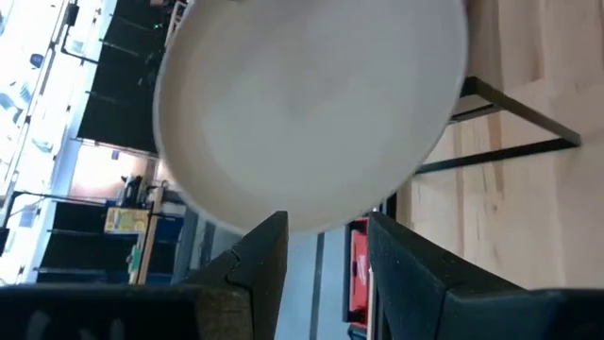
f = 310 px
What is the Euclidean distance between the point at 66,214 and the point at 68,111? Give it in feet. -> 3.5 ft
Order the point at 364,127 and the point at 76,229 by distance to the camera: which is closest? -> The point at 364,127
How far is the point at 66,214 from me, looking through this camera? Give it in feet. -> 9.8 ft
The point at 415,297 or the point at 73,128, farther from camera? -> The point at 73,128
